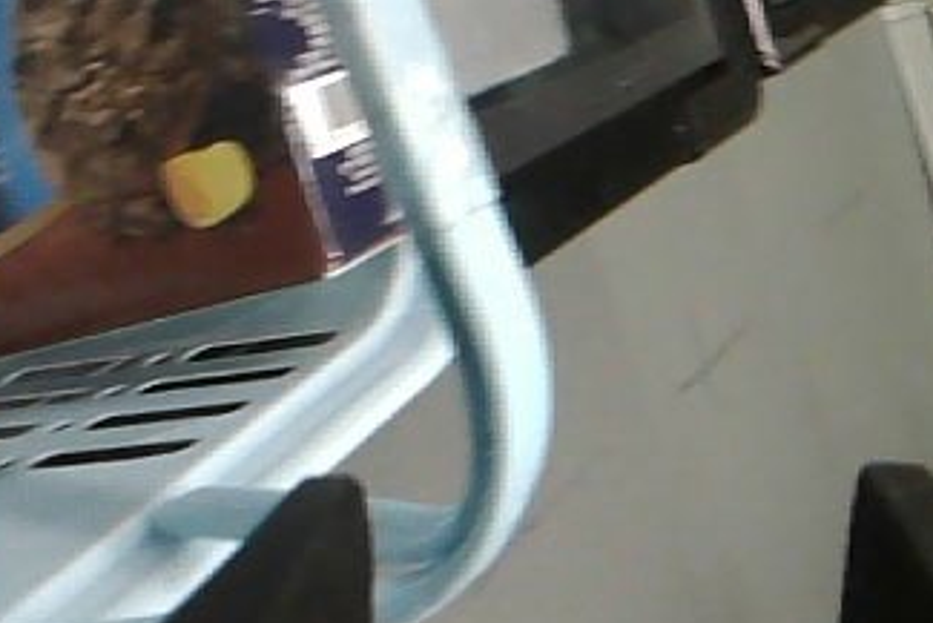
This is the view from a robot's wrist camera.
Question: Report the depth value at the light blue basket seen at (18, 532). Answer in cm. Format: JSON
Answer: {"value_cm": 25.3}

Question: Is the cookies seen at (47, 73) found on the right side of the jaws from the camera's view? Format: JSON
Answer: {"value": false}

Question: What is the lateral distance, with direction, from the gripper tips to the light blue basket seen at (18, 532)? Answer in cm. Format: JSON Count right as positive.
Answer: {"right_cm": -10.5}

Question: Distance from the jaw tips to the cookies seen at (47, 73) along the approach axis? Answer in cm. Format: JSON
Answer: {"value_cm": 19.8}

